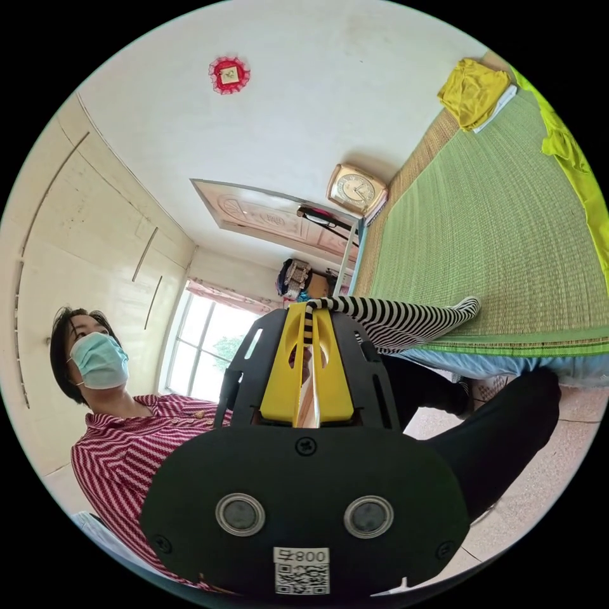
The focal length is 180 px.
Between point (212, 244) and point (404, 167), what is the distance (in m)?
2.939

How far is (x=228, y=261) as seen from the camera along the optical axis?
292.5cm

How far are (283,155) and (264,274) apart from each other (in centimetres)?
224.1

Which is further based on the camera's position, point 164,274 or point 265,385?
point 164,274

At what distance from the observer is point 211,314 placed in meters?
3.037

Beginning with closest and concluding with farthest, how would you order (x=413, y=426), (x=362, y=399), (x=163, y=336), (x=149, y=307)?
(x=362, y=399) → (x=413, y=426) → (x=149, y=307) → (x=163, y=336)

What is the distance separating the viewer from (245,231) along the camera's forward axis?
2033 millimetres

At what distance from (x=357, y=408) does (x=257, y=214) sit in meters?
1.963

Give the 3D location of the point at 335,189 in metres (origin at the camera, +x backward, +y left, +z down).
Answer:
(-0.980, -0.186, -0.761)

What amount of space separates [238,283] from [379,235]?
2583mm

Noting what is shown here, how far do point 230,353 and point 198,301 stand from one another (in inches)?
46.50

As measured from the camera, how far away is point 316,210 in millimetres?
1292

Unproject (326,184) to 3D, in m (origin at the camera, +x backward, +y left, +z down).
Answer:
(-1.017, -0.131, -0.826)

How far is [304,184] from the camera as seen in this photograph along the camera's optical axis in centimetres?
107.2

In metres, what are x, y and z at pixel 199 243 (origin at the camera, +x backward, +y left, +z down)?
(-2.745, 1.944, -1.178)

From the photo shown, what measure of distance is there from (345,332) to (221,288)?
124.61 inches

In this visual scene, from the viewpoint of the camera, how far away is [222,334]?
9.894ft

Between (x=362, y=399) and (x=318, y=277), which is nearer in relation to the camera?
(x=362, y=399)

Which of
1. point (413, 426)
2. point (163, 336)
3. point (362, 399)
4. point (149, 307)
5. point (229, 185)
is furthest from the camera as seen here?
point (163, 336)

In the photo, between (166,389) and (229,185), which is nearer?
(229,185)

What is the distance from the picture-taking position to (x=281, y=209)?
4.746 ft

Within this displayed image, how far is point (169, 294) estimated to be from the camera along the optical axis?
8.385 feet

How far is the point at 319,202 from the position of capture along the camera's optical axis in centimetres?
122.0
